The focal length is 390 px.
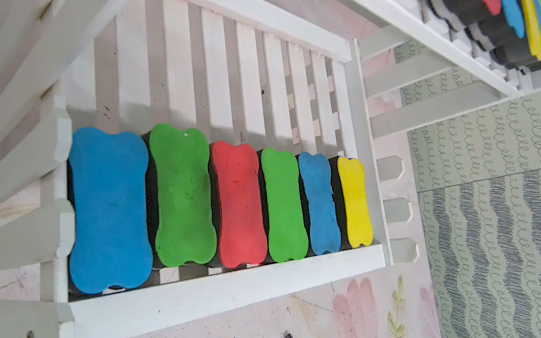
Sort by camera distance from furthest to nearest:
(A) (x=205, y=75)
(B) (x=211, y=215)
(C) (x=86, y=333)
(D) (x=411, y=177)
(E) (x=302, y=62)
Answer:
1. (D) (x=411, y=177)
2. (E) (x=302, y=62)
3. (A) (x=205, y=75)
4. (B) (x=211, y=215)
5. (C) (x=86, y=333)

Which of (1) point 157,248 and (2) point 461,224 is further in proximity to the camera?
(2) point 461,224

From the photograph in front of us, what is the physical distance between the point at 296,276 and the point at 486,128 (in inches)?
25.27

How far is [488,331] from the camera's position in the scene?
0.73 metres

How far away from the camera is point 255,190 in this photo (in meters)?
0.25

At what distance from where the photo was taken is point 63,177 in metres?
0.17

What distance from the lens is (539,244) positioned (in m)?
0.68

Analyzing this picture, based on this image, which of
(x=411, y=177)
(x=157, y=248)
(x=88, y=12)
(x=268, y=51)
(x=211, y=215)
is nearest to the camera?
(x=88, y=12)

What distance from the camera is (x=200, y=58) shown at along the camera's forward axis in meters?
0.27

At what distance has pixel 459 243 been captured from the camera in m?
0.78

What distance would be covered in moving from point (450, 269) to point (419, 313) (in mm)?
161

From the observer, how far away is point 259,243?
0.24m

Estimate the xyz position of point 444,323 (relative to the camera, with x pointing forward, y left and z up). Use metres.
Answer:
(0.790, -0.349, -0.288)

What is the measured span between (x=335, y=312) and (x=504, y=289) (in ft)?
1.30

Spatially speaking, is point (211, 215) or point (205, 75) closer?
point (211, 215)

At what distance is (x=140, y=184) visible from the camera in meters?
0.20

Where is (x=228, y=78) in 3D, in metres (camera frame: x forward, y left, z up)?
(0.276, 0.030, 0.061)

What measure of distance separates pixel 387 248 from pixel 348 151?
0.296 feet

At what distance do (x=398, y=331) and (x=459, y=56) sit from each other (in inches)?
20.46

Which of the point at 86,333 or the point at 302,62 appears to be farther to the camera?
the point at 302,62

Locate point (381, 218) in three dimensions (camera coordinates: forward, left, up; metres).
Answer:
(0.363, -0.103, -0.042)

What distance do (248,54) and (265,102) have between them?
3.7 centimetres

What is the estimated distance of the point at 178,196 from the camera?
208 millimetres
